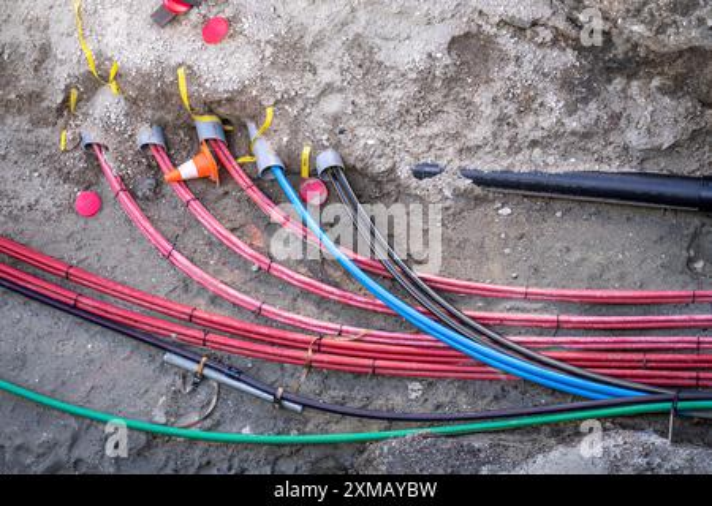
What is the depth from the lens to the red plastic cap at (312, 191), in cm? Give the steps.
Edge pixels: (299, 192), (328, 192)
Real size parallel to the image plane ≈ 11.8 cm
Size in pixels = 328 − 299 = 29 px
Focal length ≈ 1080 px
Depth = focal length × real size / size in pixels = 1080 × 11.8 / 29 = 439.4 cm
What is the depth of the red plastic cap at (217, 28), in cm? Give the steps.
Edge pixels: (215, 16), (215, 44)
Real size parallel to the image plane ≈ 11.7 cm
Size in pixels = 44 − 16 = 28 px
Depth = focal length × real size / size in pixels = 1080 × 11.7 / 28 = 451.3 cm
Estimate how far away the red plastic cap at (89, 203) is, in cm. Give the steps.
Edge pixels: (74, 203), (101, 203)
Real size parallel to the image plane ≈ 11.7 cm
Size in pixels = 101 − 74 = 27 px
Depth = focal length × real size / size in pixels = 1080 × 11.7 / 27 = 468.0 cm
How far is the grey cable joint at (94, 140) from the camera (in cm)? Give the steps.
Edge pixels: (80, 142), (104, 142)
Real size parallel to the image plane ≈ 10.2 cm
Size in pixels = 104 − 80 = 24 px
Depth = focal length × real size / size in pixels = 1080 × 10.2 / 24 = 459.0 cm
